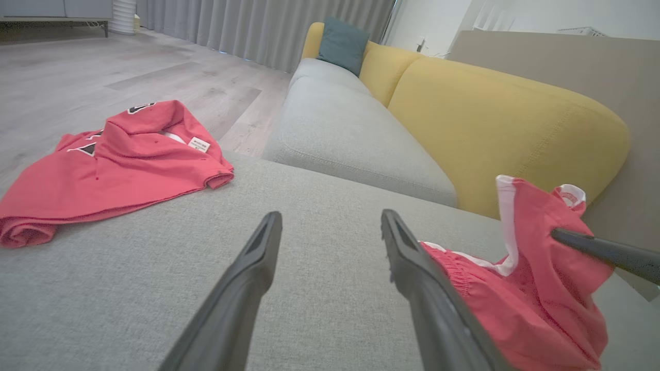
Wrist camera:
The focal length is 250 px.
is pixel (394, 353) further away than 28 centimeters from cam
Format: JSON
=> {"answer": false}
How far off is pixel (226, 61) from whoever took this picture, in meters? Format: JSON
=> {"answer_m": 2.808}
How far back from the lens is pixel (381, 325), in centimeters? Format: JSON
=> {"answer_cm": 23.5}
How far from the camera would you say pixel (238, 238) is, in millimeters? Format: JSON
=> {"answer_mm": 270}
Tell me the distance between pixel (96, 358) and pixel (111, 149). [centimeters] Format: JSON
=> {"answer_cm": 26.7}
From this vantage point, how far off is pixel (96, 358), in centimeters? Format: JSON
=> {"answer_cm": 15.7}
